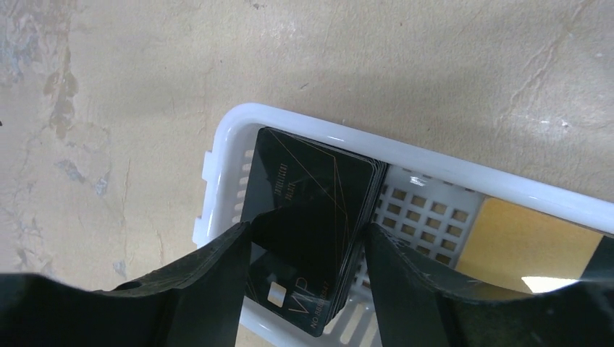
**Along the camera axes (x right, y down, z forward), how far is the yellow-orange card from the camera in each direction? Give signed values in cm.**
(7.3, 2.1, 10.7)

